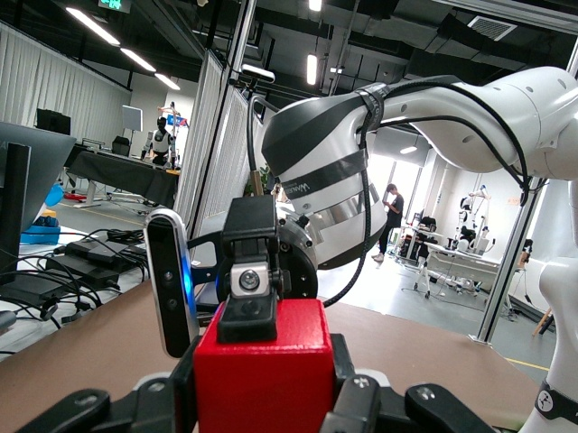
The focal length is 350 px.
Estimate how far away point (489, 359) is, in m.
1.20
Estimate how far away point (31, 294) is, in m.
0.78
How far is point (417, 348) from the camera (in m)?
1.13
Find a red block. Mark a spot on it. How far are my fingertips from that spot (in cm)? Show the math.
Where the fingertips would meet: at (269, 352), depth ≈ 16.4 cm
Red block: at (267, 387), depth ≈ 12.6 cm
Forward = object depth - fingertip depth = 12.6 - 16.4 = -3.8 cm
Right of the fingertips ≈ 0.2 cm
Down from the fingertips ≈ -0.2 cm
Total distance = √(forward² + right² + down²) = √((-3.8)² + 0.2² + (-0.2)²) = 3.8 cm
